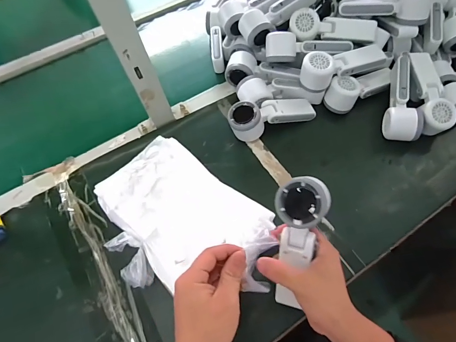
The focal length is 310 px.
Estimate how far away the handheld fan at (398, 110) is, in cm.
59.7
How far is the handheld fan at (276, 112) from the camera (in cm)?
58.0
